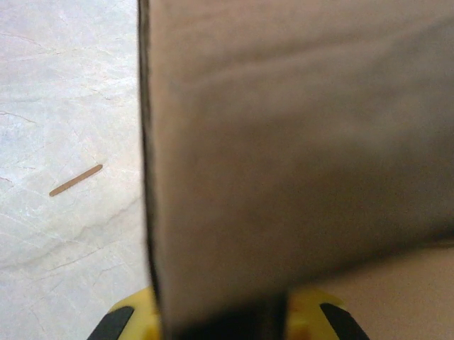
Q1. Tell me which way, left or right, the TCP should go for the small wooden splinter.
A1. left

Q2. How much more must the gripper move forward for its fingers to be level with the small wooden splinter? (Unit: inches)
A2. 4.6 in

